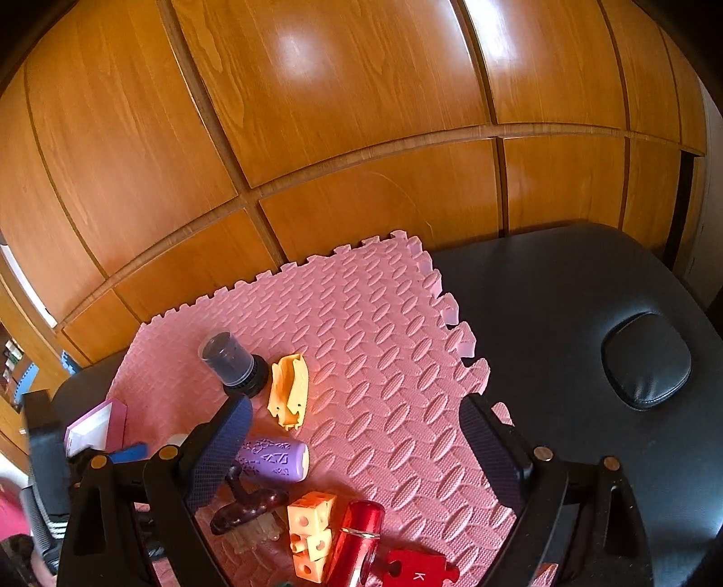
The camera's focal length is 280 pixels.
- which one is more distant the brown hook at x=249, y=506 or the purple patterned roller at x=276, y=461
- The purple patterned roller.
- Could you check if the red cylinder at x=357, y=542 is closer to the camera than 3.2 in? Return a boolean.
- False
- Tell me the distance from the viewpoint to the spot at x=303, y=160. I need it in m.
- About 0.339 m.
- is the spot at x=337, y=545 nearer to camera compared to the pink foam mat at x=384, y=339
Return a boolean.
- True
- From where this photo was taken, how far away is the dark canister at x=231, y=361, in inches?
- About 9.6 in.
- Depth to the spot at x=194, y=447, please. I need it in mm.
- About 71 mm.
